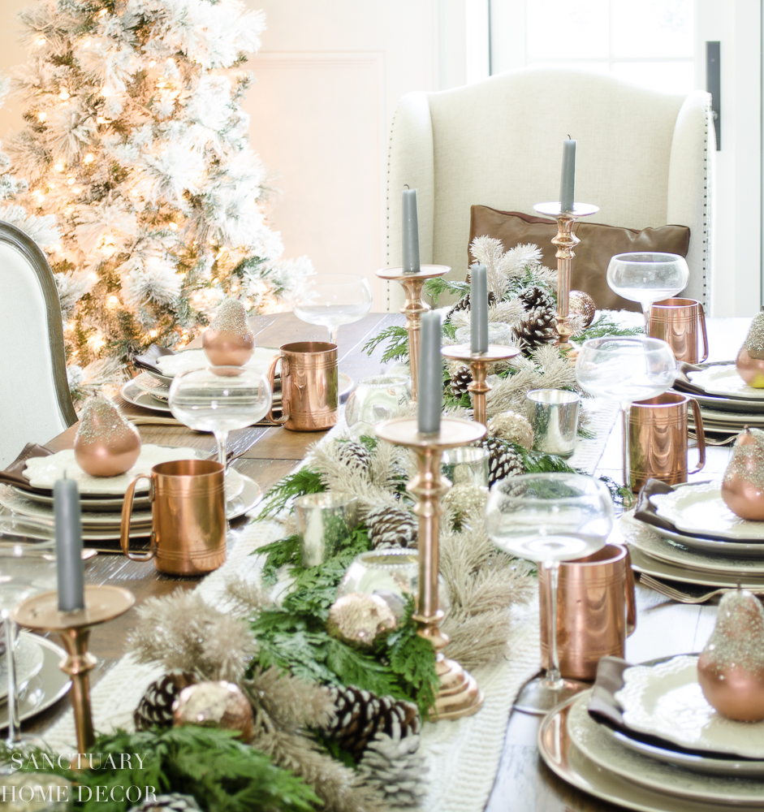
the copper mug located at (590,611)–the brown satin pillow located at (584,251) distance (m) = 2.174
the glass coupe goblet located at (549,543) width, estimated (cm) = 9.0
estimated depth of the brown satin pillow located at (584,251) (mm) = 3357
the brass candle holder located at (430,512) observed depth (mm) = 1157
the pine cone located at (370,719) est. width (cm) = 5.1
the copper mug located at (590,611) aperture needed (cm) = 8.4
